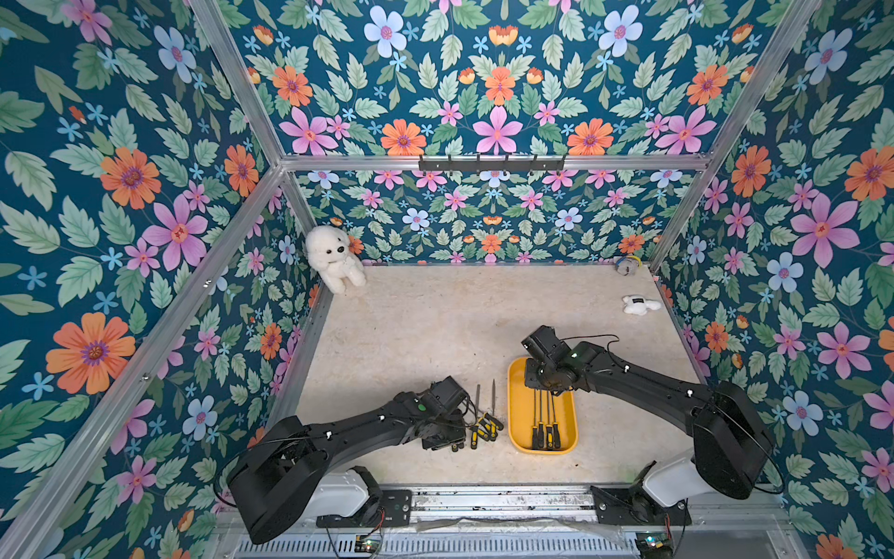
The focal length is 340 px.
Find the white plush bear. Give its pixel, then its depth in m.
(336, 266), 1.088 m
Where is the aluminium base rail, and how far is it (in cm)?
(568, 522), 73.5 cm
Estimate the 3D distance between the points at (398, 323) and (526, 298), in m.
0.426
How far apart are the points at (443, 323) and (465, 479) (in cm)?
45.2
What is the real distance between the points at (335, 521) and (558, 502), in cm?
49.3
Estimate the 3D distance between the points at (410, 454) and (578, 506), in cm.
40.3
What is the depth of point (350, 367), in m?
0.980
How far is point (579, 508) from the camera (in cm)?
76.4
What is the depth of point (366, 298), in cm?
114.1
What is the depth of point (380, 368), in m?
0.974
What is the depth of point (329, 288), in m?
1.137
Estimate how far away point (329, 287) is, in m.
1.136
